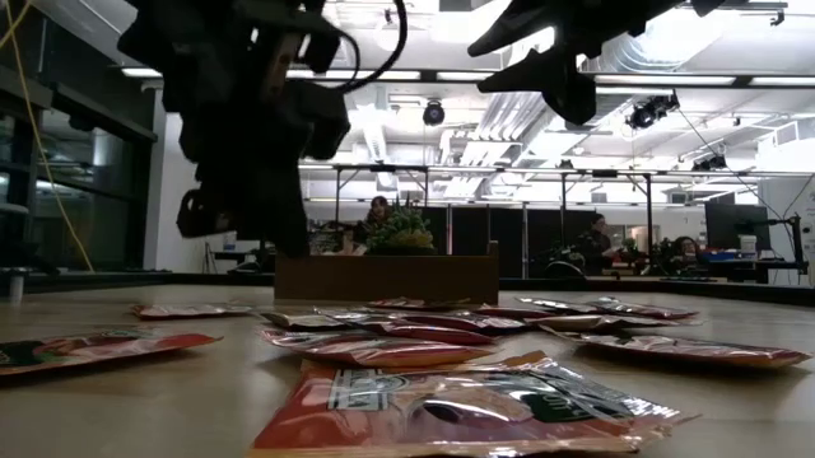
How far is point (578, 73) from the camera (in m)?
0.40
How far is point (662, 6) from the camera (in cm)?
35.2
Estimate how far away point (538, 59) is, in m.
0.39
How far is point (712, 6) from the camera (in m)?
0.36
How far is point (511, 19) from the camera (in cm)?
34.1
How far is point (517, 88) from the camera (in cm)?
37.6
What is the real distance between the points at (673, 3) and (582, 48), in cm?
7.9
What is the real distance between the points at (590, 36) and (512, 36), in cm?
6.9
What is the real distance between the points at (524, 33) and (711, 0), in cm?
16.8
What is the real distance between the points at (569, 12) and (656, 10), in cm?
7.9
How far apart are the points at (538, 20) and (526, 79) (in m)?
0.05
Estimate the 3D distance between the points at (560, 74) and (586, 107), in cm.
5.3
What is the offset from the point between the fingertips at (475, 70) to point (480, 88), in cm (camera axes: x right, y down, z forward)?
0.6, 1.2, 1.0
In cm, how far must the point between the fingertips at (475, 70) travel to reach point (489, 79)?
2.0
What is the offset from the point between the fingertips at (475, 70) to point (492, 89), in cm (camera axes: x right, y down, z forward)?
1.7, 1.4, 0.9
